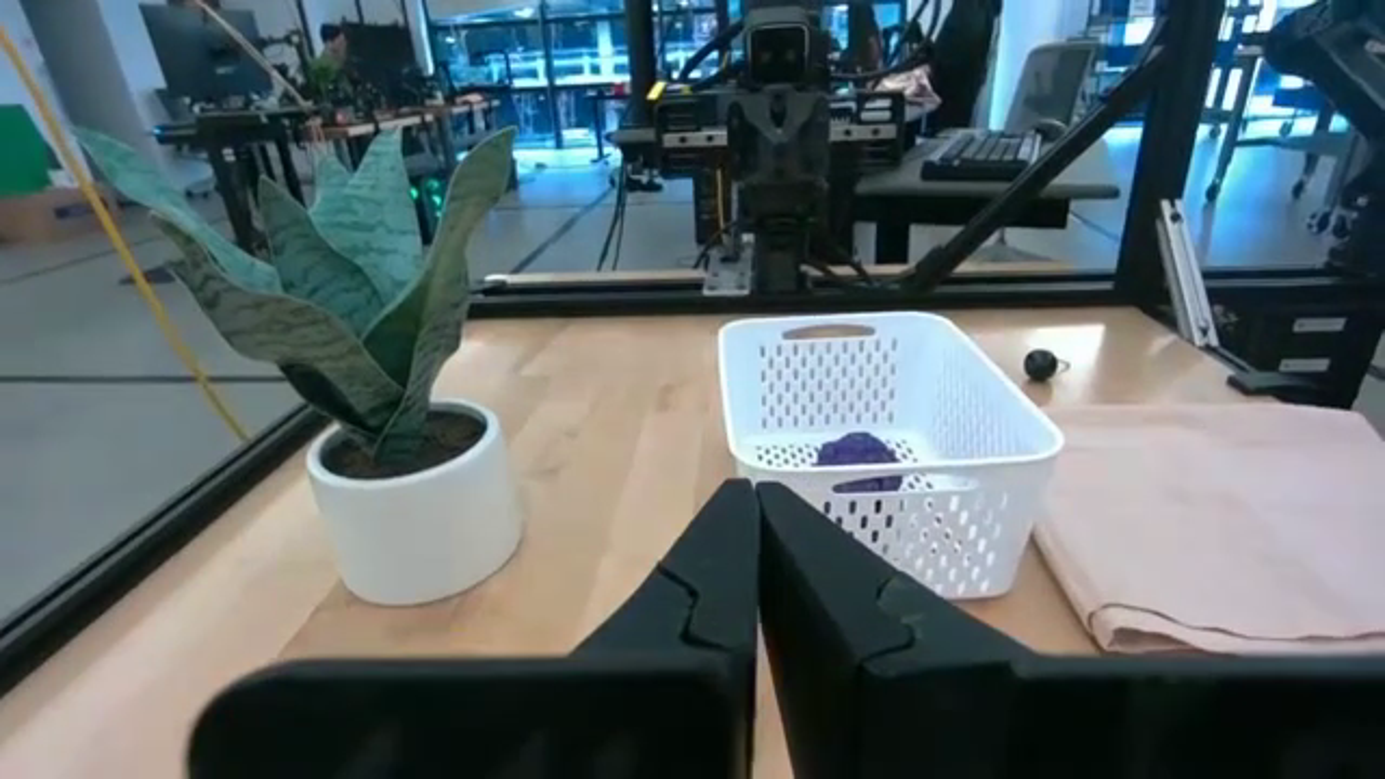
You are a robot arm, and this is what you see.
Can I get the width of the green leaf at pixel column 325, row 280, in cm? 2.7 cm
